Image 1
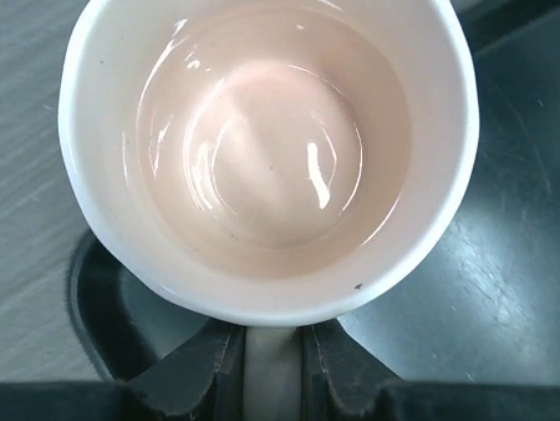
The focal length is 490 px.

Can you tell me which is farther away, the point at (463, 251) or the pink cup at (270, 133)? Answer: The point at (463, 251).
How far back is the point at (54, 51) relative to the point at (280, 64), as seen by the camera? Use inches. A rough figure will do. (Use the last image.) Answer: Approximately 4 in.
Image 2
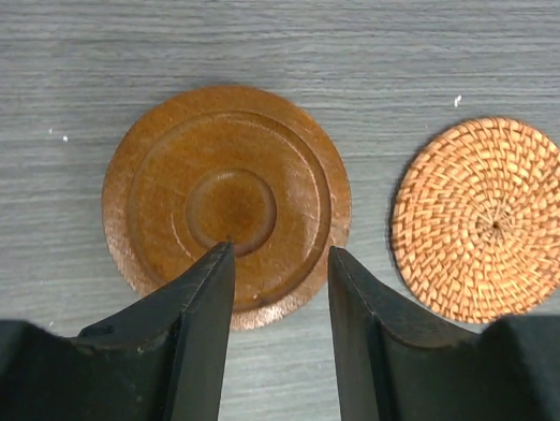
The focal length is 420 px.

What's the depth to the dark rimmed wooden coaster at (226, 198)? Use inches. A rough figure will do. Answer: Approximately 7 in.
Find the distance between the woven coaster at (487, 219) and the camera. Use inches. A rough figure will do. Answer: Approximately 8 in.
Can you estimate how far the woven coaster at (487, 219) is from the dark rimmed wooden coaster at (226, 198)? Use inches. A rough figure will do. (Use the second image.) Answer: Approximately 5 in.
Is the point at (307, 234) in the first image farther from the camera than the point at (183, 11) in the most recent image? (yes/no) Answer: No.
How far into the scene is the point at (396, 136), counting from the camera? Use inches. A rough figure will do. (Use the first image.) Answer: Approximately 5 in.
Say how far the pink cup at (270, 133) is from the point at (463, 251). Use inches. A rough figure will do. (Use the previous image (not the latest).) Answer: Approximately 5 in.
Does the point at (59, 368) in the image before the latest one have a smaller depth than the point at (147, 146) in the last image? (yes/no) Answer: No.
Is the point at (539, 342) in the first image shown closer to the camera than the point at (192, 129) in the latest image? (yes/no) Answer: No.
